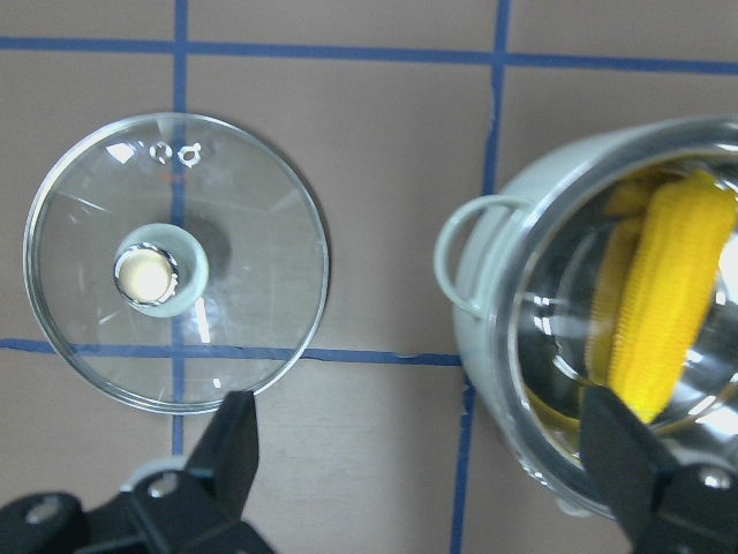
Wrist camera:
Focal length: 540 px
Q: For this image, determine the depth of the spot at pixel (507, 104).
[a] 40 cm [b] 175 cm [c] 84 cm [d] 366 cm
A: a
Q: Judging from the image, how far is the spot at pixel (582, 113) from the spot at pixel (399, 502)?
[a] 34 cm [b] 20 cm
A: a
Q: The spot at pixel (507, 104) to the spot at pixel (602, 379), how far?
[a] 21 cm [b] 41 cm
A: a
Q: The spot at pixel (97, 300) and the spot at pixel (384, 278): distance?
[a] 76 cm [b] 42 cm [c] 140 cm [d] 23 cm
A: d
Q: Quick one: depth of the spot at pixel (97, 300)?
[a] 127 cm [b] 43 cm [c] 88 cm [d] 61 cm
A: b
